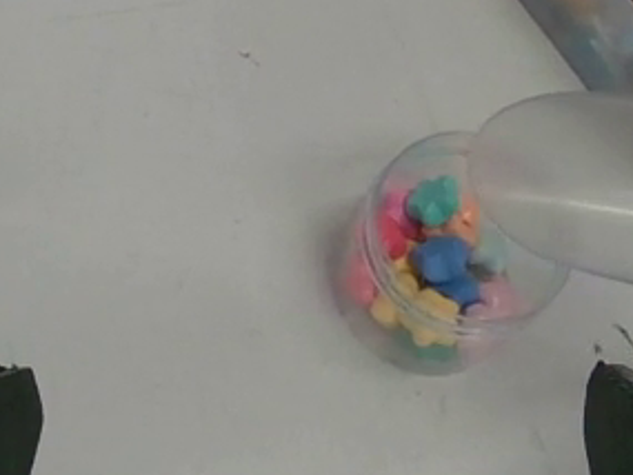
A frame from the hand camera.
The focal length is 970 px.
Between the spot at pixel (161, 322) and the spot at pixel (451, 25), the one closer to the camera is the spot at pixel (161, 322).
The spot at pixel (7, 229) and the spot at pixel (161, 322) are 7.5 centimetres apart.
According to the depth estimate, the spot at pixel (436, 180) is 40.3 centimetres from the camera.
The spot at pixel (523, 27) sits 49.2 centimetres from the camera.
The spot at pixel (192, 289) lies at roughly 40.3 centimetres from the camera.
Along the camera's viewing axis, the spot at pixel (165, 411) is 38.0 centimetres out.
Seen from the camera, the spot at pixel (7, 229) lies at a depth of 40.0 centimetres.
